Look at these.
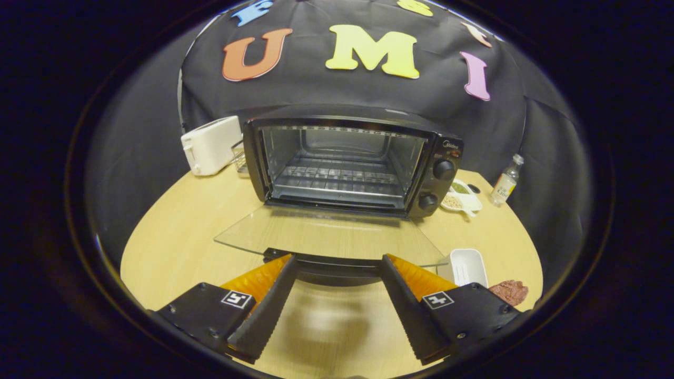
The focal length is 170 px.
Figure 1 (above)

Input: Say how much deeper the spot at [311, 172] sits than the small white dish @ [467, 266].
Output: The spot at [311, 172] is 15.5 cm farther back.
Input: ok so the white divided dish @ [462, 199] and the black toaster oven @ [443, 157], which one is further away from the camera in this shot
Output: the white divided dish
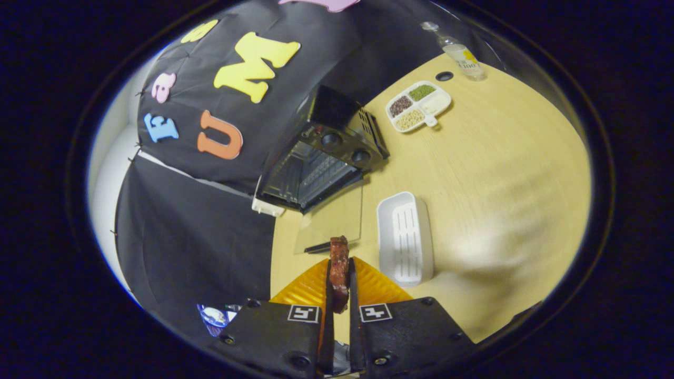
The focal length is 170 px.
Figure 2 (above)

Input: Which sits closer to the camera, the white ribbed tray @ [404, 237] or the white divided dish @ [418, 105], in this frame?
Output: The closer one is the white ribbed tray.
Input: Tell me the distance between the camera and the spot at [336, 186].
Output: 41.3 cm.
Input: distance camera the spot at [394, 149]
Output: About 35.6 cm from the camera.
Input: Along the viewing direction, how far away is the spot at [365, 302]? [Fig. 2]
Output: 7.2 cm or so.
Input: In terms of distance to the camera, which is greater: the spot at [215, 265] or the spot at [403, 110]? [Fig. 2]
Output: Probably the spot at [215, 265].
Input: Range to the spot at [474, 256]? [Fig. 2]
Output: Depth: 15.2 cm.
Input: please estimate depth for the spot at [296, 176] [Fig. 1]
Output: About 34.1 cm.
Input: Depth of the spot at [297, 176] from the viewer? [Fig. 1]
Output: It's roughly 34.1 cm from the lens.
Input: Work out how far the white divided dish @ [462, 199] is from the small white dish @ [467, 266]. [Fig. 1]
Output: Just about 22.8 cm.
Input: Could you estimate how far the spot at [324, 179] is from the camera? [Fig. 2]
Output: Close to 45.5 cm.
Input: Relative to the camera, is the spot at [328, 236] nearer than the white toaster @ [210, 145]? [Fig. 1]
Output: yes
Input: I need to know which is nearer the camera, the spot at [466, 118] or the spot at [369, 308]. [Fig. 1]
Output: The spot at [369, 308] is closest.
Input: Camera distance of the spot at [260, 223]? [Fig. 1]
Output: Its depth is about 28.6 cm.
